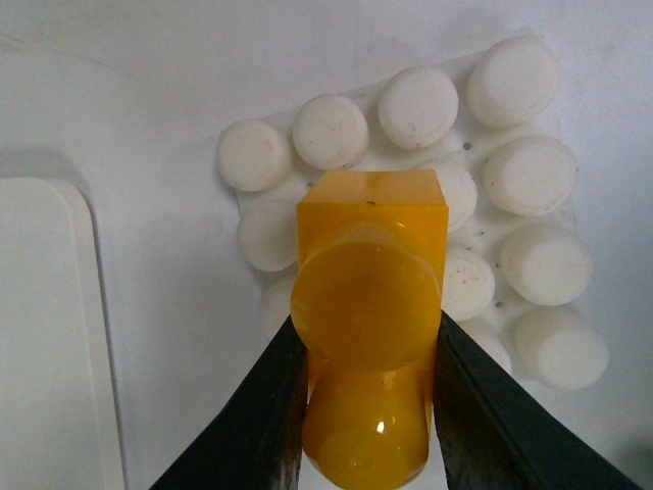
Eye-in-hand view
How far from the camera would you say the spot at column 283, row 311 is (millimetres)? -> Its depth is about 170 mm.
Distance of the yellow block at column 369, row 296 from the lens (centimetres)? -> It's about 7.0 cm away.
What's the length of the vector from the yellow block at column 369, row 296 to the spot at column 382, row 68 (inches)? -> It's about 5.1 in.
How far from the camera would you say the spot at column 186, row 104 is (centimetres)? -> 18.8 cm from the camera.
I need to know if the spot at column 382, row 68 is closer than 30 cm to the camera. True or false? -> True.
